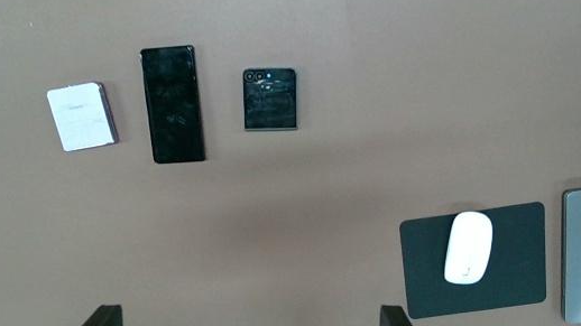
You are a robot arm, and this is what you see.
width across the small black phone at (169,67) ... 7.1 cm
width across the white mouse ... 5.7 cm
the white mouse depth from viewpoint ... 60.9 cm
